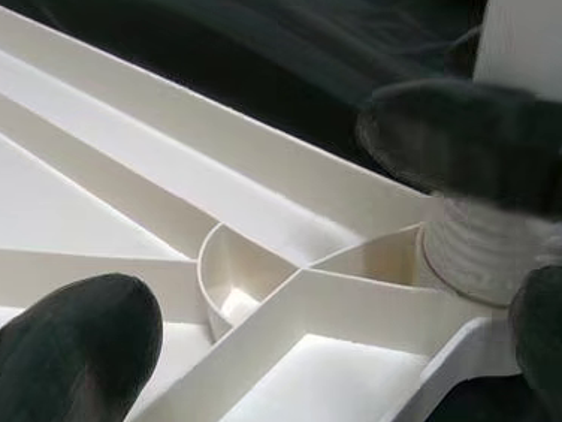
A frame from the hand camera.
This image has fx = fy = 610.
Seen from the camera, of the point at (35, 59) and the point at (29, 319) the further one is the point at (35, 59).
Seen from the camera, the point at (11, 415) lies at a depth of 59 millimetres.
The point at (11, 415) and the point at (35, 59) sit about 331 millimetres from each other.
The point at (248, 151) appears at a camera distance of 263 millimetres.
